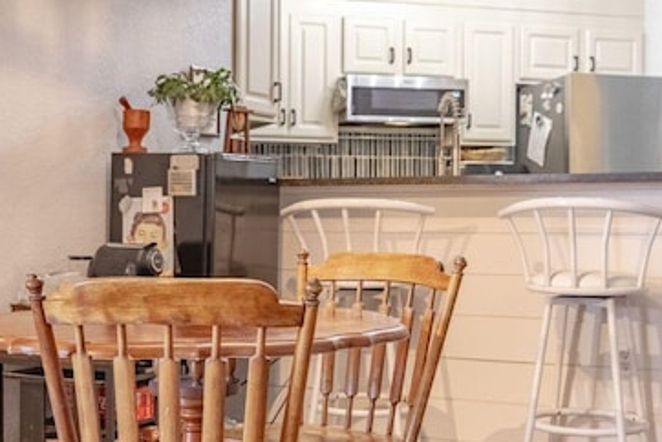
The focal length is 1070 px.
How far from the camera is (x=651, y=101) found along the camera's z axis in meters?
6.79

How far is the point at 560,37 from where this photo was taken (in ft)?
22.8

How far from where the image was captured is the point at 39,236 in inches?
139

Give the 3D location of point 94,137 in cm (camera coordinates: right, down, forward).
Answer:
(-85, -30, 382)

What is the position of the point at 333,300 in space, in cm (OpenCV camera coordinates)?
(1, 20, 263)

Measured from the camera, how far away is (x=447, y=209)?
3.97 metres

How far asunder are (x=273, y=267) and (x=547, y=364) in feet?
3.55

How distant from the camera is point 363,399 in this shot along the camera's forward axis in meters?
3.92

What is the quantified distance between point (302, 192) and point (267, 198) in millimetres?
221

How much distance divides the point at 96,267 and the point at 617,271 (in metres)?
1.76

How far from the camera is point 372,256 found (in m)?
2.60

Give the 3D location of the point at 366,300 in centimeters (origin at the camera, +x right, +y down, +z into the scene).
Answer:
(13, 29, 396)

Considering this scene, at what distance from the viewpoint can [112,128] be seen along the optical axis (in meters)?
3.93

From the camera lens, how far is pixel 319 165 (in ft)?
21.4

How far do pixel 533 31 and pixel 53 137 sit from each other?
4074mm

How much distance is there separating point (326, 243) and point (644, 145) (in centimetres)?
335

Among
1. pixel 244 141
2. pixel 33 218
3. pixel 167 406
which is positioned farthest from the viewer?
pixel 244 141

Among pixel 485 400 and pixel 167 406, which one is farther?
pixel 485 400

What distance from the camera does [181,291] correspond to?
5.22ft

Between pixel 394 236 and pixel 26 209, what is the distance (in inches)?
53.3

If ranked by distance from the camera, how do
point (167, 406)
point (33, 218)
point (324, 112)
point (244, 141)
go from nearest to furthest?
point (167, 406) < point (33, 218) < point (244, 141) < point (324, 112)

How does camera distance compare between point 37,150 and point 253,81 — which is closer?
point 37,150
